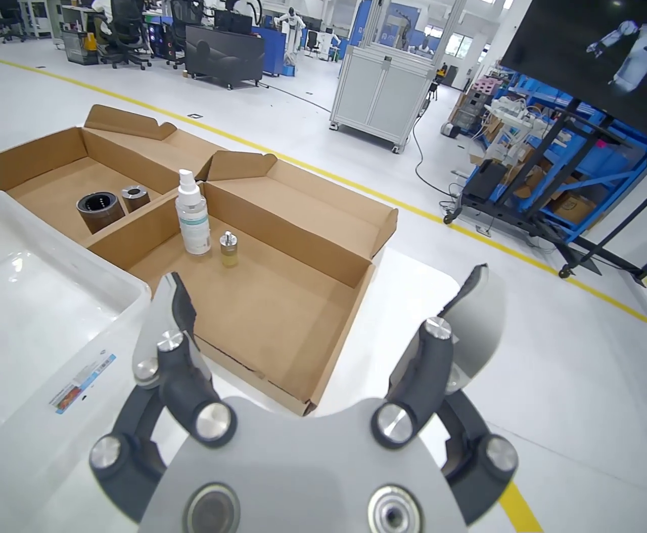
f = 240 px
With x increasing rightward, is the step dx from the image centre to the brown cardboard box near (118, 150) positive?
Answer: no
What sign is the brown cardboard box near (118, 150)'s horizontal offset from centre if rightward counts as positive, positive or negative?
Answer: negative
